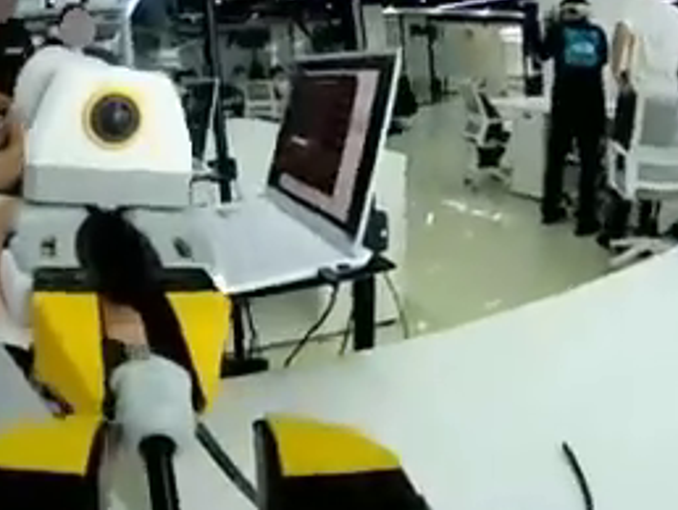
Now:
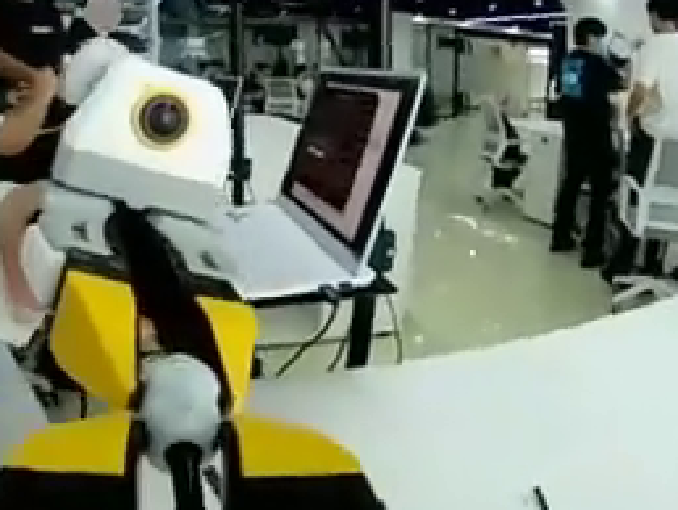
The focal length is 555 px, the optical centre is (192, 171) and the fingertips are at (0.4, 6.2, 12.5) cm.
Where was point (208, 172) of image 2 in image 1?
[170, 163]
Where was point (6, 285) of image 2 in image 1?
out of view
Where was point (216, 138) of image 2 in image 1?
[172, 130]
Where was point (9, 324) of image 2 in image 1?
[8, 327]
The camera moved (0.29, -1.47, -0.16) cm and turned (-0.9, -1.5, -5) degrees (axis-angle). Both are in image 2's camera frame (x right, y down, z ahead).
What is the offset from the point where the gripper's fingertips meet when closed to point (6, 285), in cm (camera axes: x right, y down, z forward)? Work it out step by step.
Same point in image 1: out of view, so can't triangulate
Depth by eye: about 29.3 cm
Right of the camera: about -10.4 cm
Down from the camera: about 6.3 cm
Offset = (right, down, depth) - fingertips = (-10.4, 6.3, 29.3) - (0.4, 6.2, 12.5) = (-10.8, 0.1, 16.8) cm
Would closing now pinch that exact spot? no
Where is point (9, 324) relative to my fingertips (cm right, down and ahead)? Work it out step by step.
Same point in image 1: (8, 327)
Lens distortion: too large to triangulate
Depth by eye: about 30.5 cm
Right of the camera: about -10.8 cm
Down from the camera: about 9.0 cm
Offset = (right, down, depth) - fingertips = (-10.8, 9.0, 30.5) - (0.4, 6.2, 12.5) = (-11.2, 2.8, 18.0) cm
Would closing now pinch that exact spot? no
